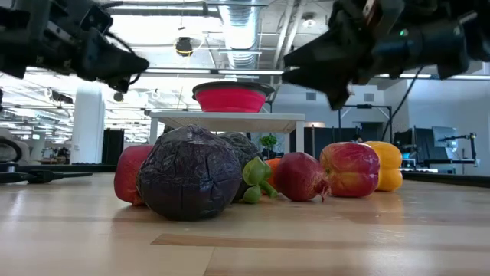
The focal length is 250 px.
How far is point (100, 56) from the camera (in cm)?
34.9
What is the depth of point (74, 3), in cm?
35.0
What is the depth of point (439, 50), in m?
0.285
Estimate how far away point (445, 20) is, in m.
0.284
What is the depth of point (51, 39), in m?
0.305
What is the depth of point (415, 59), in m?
0.288
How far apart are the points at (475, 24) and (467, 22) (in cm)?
1.3
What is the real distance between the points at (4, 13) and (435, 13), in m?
0.586
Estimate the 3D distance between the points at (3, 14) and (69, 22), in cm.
10.7
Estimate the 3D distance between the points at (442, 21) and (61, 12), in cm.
44.4
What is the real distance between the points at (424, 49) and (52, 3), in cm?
42.1
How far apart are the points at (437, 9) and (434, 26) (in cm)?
4.2
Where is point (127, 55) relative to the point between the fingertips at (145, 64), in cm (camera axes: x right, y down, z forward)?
-2.2, -0.9, -0.9
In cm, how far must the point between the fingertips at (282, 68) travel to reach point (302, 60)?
3.1
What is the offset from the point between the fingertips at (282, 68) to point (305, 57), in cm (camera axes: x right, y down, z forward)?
2.1, -0.6, -2.5
